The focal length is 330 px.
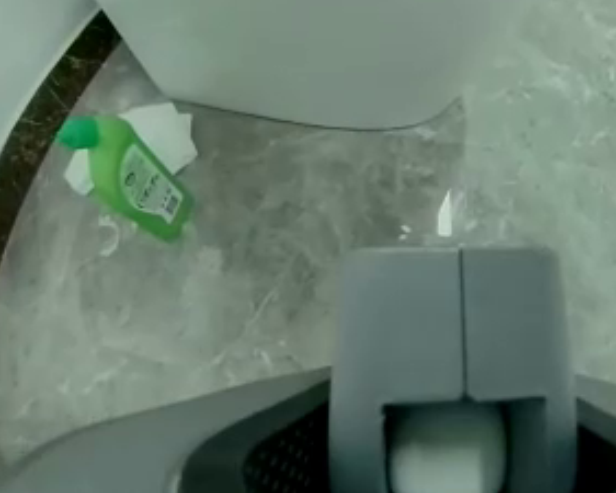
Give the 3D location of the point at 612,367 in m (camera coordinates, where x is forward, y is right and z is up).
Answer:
(0.353, 0.440, -0.209)

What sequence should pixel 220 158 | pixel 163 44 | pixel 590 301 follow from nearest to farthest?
1. pixel 590 301
2. pixel 163 44
3. pixel 220 158

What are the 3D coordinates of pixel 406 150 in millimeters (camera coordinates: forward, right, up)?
(534, 162, 166)

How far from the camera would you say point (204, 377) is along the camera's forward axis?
47.0 cm

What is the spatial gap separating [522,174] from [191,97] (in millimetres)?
618

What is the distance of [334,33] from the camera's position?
36.5cm

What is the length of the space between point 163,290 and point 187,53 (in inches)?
13.84

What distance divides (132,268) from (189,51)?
1.106 feet

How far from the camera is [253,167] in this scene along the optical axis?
56.7 cm

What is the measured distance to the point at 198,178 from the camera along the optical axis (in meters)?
0.576

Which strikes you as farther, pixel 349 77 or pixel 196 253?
pixel 196 253

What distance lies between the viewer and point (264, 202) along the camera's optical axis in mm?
542

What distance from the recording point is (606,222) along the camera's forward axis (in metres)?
0.422

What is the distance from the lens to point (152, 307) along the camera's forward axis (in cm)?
51.5

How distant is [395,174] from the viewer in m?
0.521

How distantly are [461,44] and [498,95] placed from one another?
273 mm

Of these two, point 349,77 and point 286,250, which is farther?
point 286,250

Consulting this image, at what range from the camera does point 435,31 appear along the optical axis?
0.330 metres

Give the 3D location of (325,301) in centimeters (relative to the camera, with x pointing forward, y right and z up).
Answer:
(47.6, 2.3, -7.7)

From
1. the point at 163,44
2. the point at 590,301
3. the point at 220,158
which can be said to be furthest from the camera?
the point at 220,158

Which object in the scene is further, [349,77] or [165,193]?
[165,193]

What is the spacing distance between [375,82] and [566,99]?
0.472 meters

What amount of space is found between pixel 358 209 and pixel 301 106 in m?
0.196
